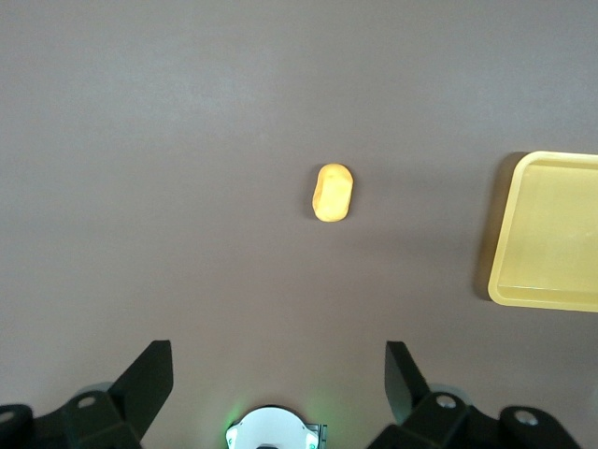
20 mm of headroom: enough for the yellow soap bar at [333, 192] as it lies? no
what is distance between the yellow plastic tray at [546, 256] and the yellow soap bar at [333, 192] about 384 mm
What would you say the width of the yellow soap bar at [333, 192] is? about 56 mm
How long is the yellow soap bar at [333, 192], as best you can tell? about 90 mm
